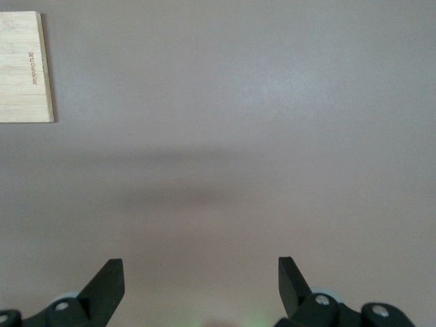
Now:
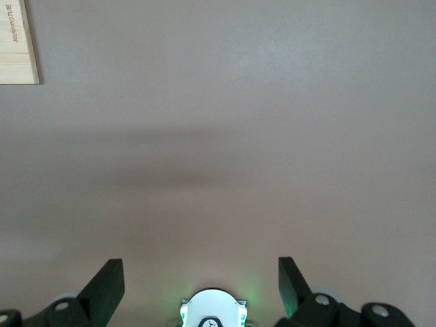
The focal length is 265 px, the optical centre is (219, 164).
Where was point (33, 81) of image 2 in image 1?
[48, 119]
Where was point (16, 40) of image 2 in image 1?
[35, 83]
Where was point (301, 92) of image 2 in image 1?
[305, 128]
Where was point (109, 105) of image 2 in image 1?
[118, 141]
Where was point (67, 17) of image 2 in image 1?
[83, 61]
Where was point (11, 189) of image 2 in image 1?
[22, 221]
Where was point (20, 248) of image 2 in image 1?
[25, 282]
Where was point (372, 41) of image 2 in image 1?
[374, 80]
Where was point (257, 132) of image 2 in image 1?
[263, 167]
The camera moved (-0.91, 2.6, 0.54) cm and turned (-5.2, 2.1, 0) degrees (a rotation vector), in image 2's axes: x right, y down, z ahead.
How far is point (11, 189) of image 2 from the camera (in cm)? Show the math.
Match in image 1: (22, 221)
Lens distortion: small
Corrected for the turn = (22, 221) rotated by (5.2, -2.1, 0) degrees = (10, 197)
Parallax in y = 197 − 189 = 8 px, too small to triangulate
Estimated depth ≈ 67.1 cm
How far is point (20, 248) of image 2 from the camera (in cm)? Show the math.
Match in image 1: (25, 282)
Lens distortion: small
Corrected for the turn = (25, 282) rotated by (5.2, -2.1, 0) degrees = (17, 257)
Parallax in y = 257 − 248 = 9 px, too small to triangulate
Estimated depth ≈ 72.0 cm
